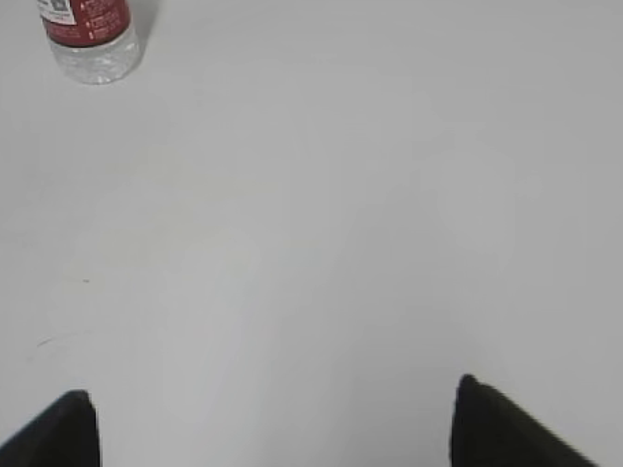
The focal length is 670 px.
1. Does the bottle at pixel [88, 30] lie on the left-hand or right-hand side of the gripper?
left
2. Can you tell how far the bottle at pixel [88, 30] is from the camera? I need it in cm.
46.6
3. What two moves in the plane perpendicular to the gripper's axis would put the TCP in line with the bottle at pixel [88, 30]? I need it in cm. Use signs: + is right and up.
[-12.0, 4.2]
